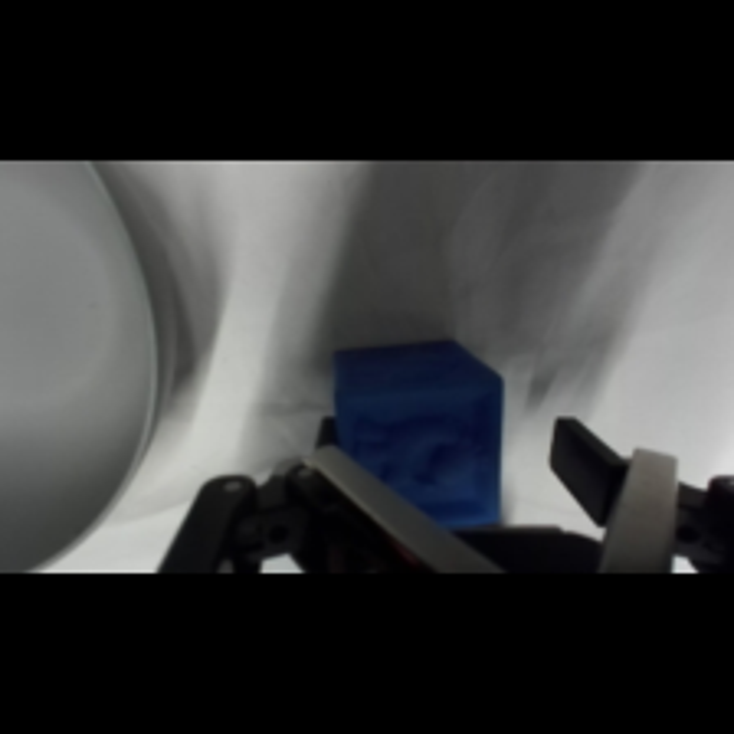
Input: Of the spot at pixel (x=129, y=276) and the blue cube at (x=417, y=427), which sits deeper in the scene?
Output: the spot at pixel (x=129, y=276)
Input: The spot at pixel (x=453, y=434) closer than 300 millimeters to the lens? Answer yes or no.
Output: yes
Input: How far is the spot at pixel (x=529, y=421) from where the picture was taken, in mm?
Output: 190 millimeters
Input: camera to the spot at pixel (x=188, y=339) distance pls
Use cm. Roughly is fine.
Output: 17 centimeters
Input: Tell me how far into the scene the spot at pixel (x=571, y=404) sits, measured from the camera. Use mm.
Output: 189 millimeters
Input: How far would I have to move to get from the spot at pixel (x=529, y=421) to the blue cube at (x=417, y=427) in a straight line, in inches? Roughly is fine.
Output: 3 inches
